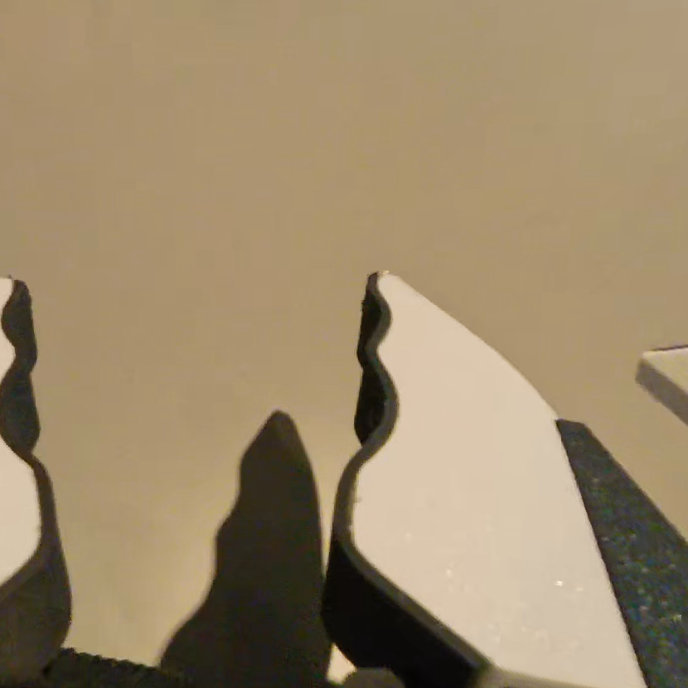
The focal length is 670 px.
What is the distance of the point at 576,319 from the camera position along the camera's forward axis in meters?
0.23

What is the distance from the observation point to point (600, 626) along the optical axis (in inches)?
2.91

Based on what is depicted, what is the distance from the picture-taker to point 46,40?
24.6cm

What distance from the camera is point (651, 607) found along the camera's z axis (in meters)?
0.08

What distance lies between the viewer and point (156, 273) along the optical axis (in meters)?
0.20

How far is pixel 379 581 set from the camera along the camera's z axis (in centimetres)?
7.2
